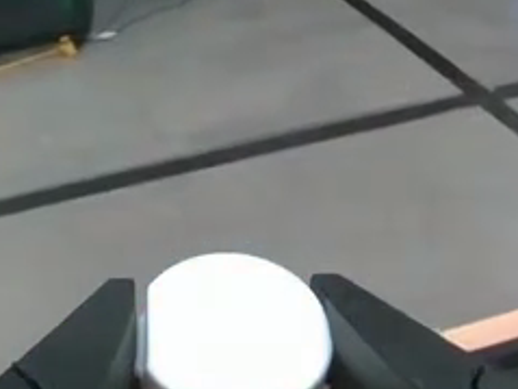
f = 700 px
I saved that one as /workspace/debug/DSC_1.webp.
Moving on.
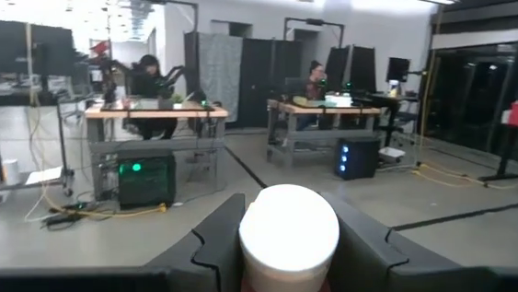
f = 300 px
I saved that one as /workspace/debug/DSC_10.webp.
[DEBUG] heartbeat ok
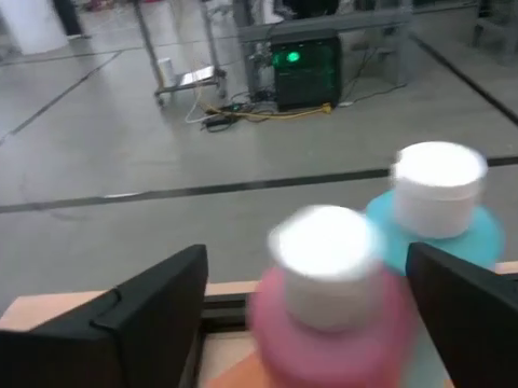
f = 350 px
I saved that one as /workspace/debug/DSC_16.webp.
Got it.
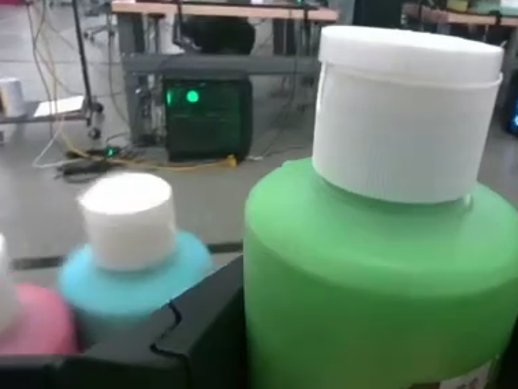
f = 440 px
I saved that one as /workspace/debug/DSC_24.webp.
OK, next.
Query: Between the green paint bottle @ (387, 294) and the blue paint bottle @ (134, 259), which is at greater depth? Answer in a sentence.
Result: The blue paint bottle is the farther one.
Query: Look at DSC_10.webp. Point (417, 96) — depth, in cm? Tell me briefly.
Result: Close to 402 cm.
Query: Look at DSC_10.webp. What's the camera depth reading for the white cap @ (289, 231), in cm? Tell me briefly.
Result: Estimated at 8 cm.
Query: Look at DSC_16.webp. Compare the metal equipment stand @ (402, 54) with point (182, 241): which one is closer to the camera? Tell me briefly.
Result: Going with point (182, 241).
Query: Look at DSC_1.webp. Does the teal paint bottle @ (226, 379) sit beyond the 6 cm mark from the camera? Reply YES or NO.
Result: YES.
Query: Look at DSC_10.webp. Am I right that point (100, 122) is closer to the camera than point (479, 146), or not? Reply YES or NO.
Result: YES.
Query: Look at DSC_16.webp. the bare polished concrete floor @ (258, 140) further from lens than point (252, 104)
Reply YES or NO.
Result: NO.
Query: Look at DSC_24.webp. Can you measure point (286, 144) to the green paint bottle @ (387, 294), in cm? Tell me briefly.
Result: About 288 cm.
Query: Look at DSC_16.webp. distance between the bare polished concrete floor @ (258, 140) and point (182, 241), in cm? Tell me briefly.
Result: About 96 cm apart.
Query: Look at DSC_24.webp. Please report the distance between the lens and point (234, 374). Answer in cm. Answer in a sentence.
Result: That's 8 cm.
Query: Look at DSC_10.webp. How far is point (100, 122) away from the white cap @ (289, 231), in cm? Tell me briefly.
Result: Estimated: 293 cm.
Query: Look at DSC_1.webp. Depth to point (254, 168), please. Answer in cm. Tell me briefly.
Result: Somewhere near 189 cm.
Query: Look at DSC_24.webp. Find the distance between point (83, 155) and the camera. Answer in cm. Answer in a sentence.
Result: It's 271 cm away.
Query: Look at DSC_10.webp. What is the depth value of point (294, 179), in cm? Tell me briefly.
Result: About 349 cm from the camera.
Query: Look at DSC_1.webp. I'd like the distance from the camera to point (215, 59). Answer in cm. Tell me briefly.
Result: Estimated at 239 cm.
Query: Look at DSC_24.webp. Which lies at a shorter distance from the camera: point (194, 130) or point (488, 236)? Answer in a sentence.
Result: Point (488, 236) is the nearer one.
